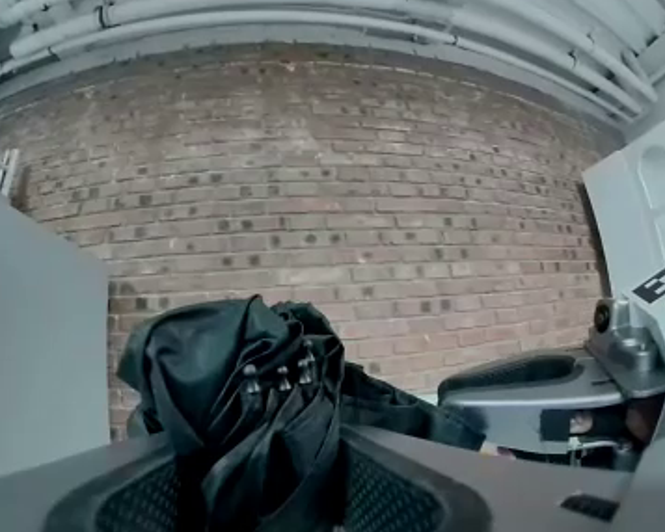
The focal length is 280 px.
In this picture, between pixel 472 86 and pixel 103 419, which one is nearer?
pixel 103 419

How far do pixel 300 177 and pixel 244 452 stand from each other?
945 millimetres

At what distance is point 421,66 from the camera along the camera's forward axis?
4.257 feet

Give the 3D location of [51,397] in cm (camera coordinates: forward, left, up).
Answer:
(34.3, 53.9, -25.6)

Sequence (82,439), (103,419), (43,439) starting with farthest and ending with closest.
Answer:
(103,419), (82,439), (43,439)

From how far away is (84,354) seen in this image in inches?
19.32

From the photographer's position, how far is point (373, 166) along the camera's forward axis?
103.4cm

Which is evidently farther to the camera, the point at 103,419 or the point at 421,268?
the point at 421,268

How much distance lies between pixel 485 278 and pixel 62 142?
5.648 ft

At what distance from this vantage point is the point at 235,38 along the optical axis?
1.07 meters

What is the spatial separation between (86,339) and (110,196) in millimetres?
528

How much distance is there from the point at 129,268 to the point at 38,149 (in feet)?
2.45

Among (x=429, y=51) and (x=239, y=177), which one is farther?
(x=429, y=51)

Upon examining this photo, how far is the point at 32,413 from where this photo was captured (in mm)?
281

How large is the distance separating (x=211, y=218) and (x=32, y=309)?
580mm

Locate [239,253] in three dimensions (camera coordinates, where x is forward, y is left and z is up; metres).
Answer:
(0.830, 0.280, 0.040)

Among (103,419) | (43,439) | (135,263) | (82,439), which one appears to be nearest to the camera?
(43,439)

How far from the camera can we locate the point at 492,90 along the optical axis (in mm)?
1402

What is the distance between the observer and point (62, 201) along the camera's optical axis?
2.343 ft

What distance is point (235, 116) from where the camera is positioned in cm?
95.9

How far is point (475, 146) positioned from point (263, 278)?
3.574 ft

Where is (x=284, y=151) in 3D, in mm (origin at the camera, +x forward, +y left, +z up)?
(962, 157, 406)

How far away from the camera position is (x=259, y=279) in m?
0.83
